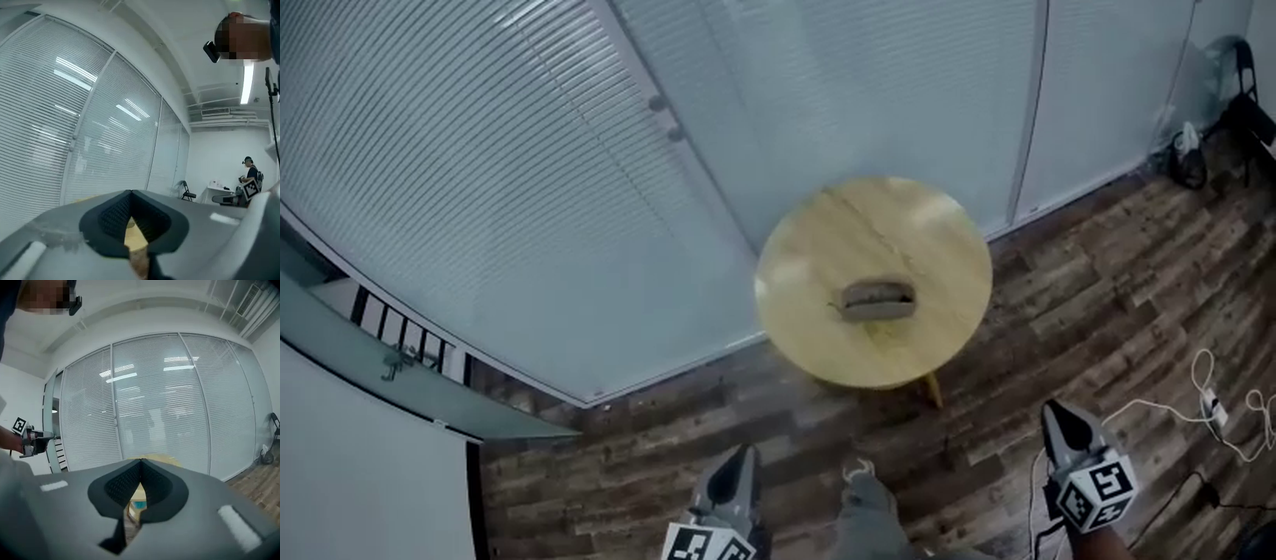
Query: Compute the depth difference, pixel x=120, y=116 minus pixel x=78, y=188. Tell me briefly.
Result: The extra depth of pixel x=120, y=116 over pixel x=78, y=188 is 358 mm.
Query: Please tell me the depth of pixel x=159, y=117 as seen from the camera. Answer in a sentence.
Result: Seen from the camera, pixel x=159, y=117 lies at a depth of 1571 mm.
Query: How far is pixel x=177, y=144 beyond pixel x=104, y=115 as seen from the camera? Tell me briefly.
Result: Relative to pixel x=104, y=115, pixel x=177, y=144 is further back by 1373 mm.
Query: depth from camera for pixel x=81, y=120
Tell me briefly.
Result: The camera depth at pixel x=81, y=120 is 662 mm.
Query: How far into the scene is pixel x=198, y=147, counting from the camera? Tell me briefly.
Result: The photo places pixel x=198, y=147 at a depth of 3001 mm.
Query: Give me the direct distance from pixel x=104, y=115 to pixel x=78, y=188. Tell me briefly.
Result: Between pixel x=104, y=115 and pixel x=78, y=188, the distance is 734 mm.
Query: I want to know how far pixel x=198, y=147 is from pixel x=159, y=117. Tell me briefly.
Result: The estimated distance from pixel x=159, y=117 to pixel x=198, y=147 is 2384 mm.
